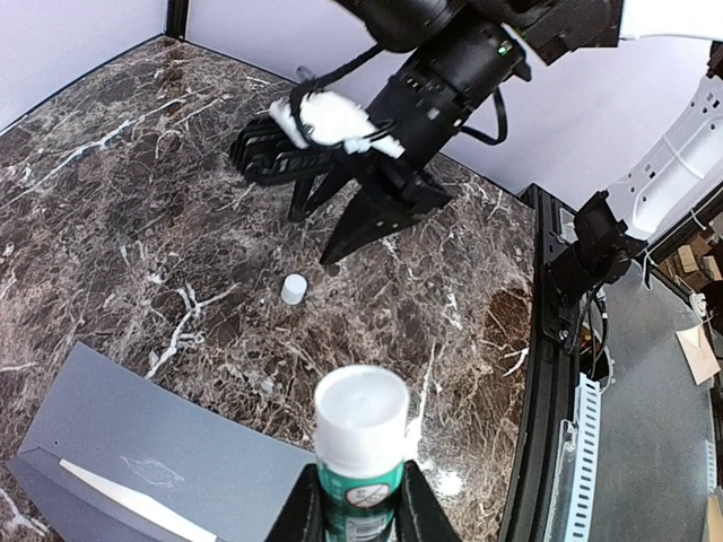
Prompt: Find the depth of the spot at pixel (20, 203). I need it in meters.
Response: 0.299

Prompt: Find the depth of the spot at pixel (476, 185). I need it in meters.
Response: 0.549

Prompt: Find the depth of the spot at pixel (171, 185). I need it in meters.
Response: 0.375

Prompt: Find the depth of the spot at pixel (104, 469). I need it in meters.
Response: 0.218

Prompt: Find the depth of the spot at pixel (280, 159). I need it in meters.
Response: 0.186

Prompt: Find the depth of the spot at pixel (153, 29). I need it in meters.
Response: 0.550

